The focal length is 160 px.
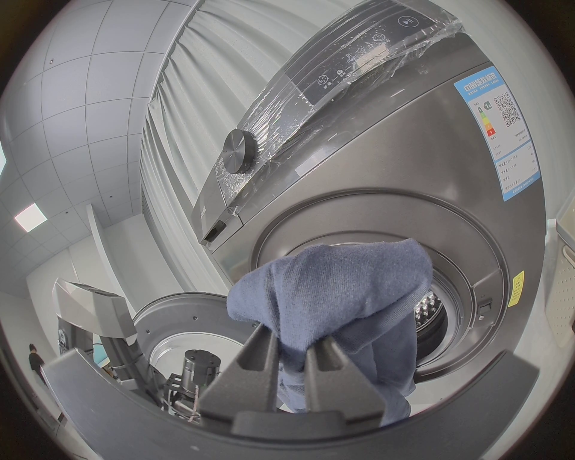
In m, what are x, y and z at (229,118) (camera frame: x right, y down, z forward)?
(-0.339, -0.644, 0.761)

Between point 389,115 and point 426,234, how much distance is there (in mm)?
117

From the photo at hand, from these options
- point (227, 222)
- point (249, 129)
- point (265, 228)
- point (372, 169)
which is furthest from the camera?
point (227, 222)

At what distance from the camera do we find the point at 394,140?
10.5cm

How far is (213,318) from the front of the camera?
283 millimetres

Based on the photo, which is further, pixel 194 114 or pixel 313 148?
pixel 194 114

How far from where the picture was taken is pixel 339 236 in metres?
0.18

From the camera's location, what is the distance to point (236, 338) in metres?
0.29

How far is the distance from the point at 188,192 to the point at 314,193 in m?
1.37

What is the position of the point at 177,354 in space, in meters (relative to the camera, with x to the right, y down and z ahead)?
(-0.242, 0.276, 0.235)

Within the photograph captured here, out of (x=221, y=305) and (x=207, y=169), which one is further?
(x=207, y=169)

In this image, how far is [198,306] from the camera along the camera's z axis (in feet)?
0.91

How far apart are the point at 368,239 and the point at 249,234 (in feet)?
0.59

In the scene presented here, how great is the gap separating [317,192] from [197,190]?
1313 millimetres

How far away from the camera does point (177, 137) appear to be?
1058mm

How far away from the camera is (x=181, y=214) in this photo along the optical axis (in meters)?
1.25

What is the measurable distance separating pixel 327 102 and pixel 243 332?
0.41 m

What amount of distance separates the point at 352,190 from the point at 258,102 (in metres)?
0.16

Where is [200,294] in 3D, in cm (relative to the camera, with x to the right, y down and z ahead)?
(-19.1, 14.4, 30.0)

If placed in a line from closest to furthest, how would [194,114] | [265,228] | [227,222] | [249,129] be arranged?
[249,129], [265,228], [227,222], [194,114]

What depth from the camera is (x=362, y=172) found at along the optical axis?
131mm

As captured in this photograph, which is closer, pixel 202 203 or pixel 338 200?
pixel 338 200

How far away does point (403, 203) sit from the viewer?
0.12 m
